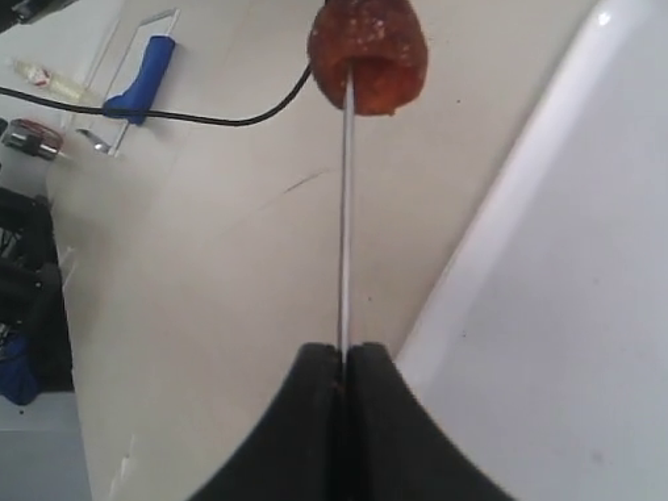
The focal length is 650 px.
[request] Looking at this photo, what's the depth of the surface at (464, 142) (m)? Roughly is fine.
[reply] 0.35 m
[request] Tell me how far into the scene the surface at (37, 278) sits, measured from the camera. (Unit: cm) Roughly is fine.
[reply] 112 cm
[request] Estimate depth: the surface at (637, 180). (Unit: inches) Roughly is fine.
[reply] 10 in
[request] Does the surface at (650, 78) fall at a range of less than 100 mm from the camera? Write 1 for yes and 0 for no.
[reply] 0
